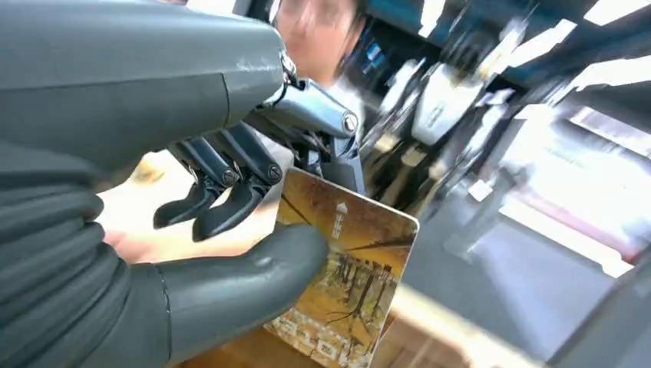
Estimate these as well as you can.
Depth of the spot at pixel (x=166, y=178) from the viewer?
552 mm
